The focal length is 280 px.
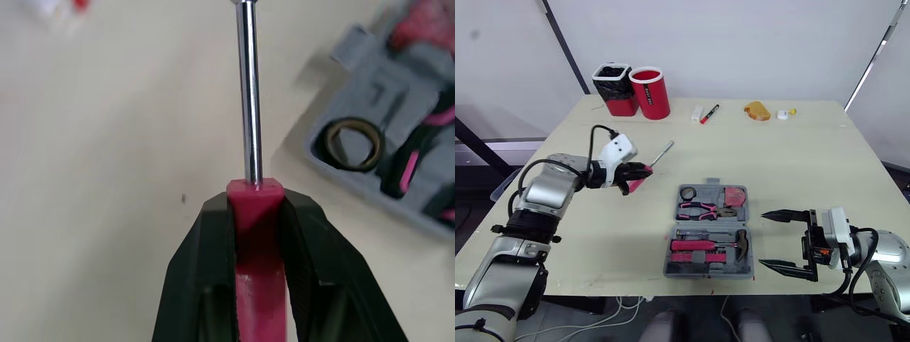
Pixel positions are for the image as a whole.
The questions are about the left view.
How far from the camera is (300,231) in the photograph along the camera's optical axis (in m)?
0.070

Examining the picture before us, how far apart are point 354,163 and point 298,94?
0.074 meters

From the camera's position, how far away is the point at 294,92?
0.224 meters

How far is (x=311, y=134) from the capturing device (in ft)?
0.647

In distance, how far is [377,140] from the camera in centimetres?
18.4

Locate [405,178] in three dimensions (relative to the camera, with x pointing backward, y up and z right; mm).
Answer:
(-173, -4, 108)

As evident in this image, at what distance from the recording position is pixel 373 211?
0.180 m

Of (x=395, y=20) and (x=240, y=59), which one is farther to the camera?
(x=395, y=20)

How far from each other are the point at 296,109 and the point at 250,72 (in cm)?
14.1

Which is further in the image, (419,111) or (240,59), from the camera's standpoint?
(419,111)

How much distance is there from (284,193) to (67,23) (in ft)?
1.190

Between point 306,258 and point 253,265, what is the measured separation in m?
0.030

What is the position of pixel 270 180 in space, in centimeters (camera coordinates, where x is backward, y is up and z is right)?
(-9.6, -0.3, 1.4)

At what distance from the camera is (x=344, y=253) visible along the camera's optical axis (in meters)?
0.065

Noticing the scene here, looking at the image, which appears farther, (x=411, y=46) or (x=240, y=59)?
(x=411, y=46)

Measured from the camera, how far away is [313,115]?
0.697 ft

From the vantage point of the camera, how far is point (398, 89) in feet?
0.668
